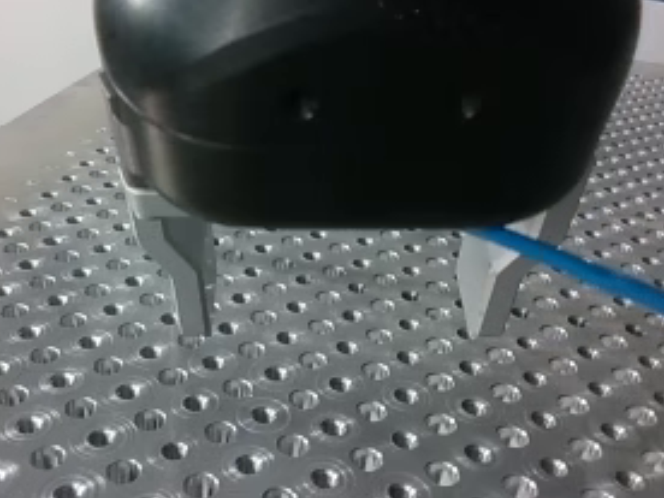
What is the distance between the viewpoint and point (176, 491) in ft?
0.577

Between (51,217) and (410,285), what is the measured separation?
5.91 inches

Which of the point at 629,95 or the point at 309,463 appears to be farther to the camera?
the point at 629,95

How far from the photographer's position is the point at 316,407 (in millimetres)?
211

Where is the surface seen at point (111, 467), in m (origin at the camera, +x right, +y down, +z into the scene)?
(-0.056, 0.056, 0.180)

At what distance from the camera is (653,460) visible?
0.692ft

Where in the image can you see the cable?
(636,289)

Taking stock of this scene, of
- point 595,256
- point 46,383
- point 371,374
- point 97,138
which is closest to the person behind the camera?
point 46,383

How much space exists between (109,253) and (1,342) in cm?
6.5

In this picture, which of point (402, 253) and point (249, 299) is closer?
point (249, 299)

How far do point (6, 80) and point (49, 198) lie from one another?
3.523ft

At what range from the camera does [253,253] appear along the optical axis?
0.950 feet

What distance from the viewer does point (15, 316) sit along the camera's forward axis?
239 millimetres

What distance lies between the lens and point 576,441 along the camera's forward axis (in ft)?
0.696

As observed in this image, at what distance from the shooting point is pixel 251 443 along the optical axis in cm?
19.4

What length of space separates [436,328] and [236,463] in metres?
0.096

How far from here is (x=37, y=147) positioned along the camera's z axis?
365 mm

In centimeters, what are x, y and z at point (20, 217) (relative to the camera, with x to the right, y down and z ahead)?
(-12.9, -1.3, 29.7)
